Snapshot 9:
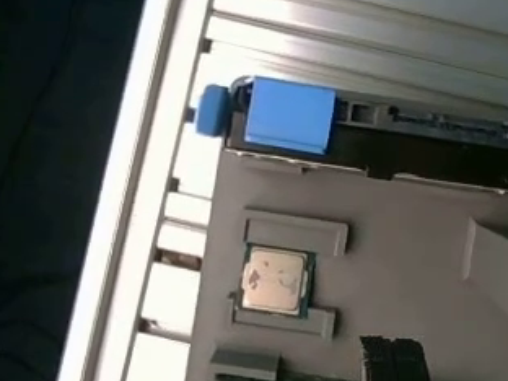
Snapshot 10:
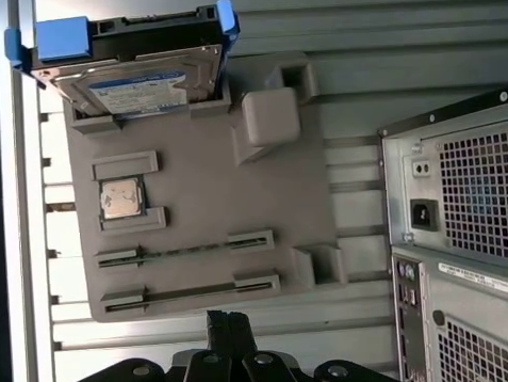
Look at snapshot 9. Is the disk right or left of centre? Right
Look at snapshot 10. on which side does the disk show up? Left
